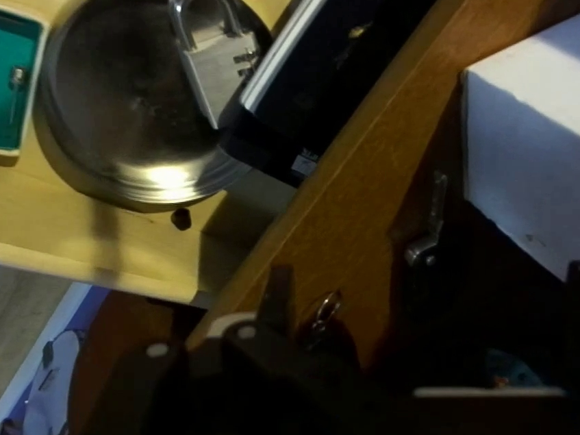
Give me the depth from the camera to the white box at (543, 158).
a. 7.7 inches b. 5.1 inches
a
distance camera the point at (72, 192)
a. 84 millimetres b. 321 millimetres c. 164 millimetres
b
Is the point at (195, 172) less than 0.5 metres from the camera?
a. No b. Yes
b
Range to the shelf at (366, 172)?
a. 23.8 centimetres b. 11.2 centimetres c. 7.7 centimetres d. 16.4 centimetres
a
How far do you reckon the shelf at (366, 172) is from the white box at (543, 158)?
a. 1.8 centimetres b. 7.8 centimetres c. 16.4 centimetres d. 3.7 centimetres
b
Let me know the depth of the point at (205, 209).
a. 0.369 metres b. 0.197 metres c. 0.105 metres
a
